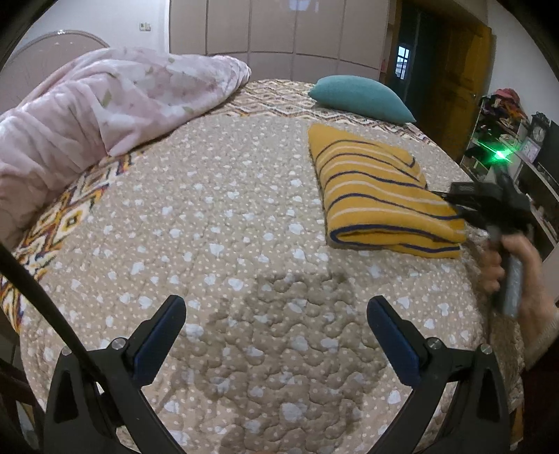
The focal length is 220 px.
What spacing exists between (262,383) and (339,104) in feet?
2.734

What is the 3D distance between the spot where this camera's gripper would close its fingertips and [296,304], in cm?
7.0

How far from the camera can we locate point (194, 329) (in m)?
0.165

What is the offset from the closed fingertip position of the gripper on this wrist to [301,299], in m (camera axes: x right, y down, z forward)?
(0.024, 0.026, 0.064)

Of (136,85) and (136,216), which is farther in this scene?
(136,85)

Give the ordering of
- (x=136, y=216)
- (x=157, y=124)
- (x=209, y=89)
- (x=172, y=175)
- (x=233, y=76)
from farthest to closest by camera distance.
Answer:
(x=233, y=76) > (x=209, y=89) > (x=157, y=124) > (x=172, y=175) > (x=136, y=216)

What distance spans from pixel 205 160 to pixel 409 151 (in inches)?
20.02

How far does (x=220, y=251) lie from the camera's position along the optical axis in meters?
0.229

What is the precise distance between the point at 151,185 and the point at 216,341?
270 millimetres

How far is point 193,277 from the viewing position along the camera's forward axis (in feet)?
0.666

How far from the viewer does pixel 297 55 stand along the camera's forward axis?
1.499 metres

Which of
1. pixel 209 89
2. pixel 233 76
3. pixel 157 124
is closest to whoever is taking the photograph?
pixel 157 124

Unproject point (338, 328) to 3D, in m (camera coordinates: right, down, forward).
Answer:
(0.055, 0.083, 0.172)

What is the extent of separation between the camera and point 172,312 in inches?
3.57

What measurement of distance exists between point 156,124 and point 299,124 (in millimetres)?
378

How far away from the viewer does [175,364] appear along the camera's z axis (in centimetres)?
13.9

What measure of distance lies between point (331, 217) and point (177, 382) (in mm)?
211

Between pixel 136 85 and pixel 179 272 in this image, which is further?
pixel 136 85

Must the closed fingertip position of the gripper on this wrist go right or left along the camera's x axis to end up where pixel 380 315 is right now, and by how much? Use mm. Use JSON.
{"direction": "right", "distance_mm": 50}

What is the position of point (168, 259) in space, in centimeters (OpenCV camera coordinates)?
(-11.7, 2.8, 21.5)

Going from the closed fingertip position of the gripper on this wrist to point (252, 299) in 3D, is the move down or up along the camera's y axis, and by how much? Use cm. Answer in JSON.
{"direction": "down", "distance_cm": 2.6}

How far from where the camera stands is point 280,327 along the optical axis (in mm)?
174

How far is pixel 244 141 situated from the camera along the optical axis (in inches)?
16.96

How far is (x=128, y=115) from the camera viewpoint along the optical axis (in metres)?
0.360

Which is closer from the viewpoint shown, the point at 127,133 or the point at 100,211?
the point at 100,211

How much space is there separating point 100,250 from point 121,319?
115 mm

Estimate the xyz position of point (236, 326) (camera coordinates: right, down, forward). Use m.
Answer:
(-0.034, 0.080, 0.172)
